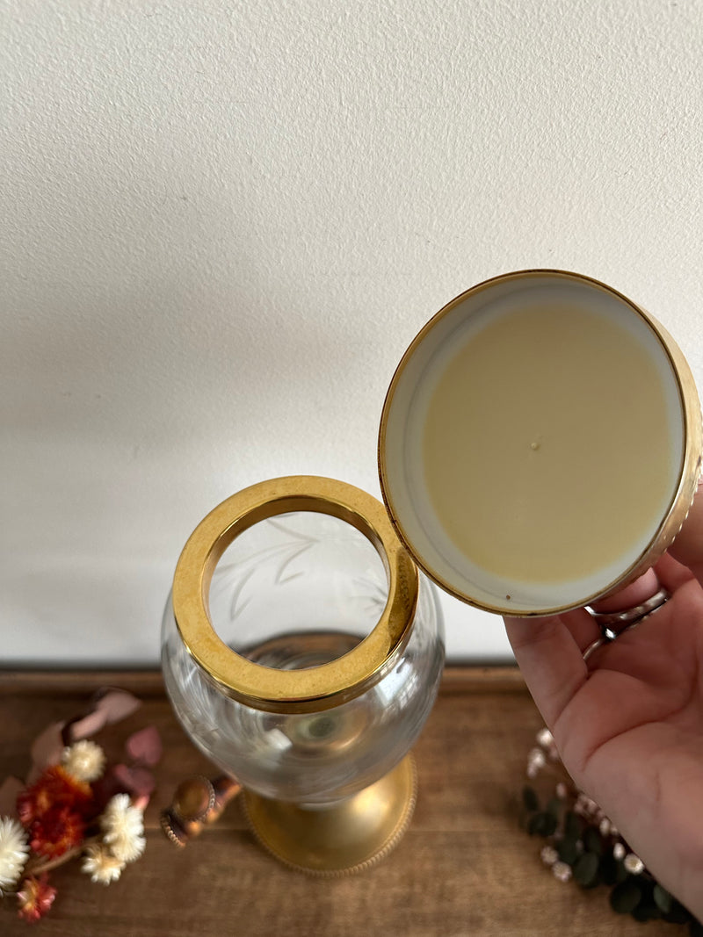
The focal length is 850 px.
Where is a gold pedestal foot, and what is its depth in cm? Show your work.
Pixel: (338, 825)
Opposite edges: (262, 842), (413, 807)
Apparent size = √((413 − 262)² + (842 − 807)²) = 155 px
Actual size ≈ 7.2 cm
Depth = focal length × actual size ÷ apparent size = 850 × 7.2 ÷ 155 = 39.5 cm
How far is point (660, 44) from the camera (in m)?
0.238
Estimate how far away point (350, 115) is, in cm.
25.2
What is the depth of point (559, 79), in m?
0.245
